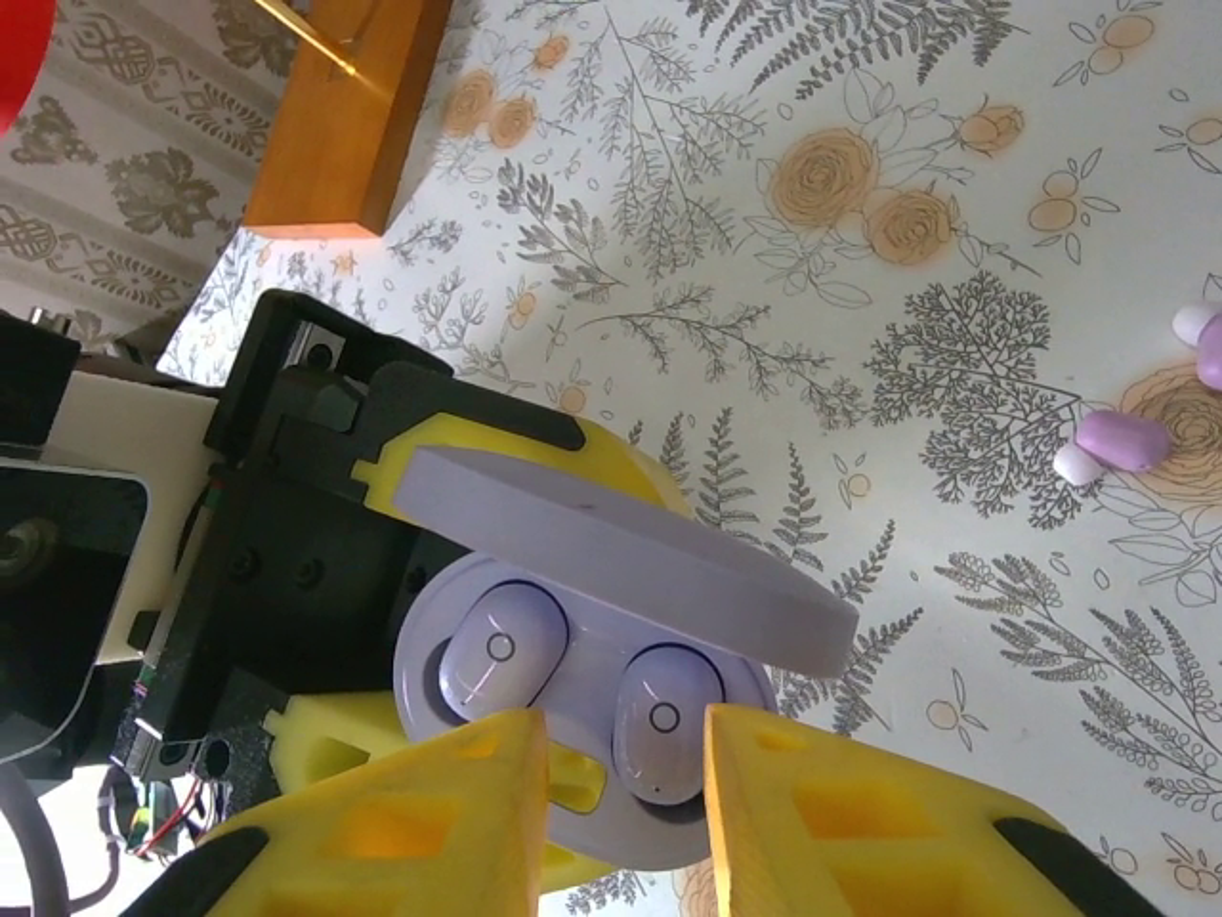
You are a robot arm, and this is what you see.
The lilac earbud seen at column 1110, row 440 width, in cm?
Probably around 1.5 centimetres.
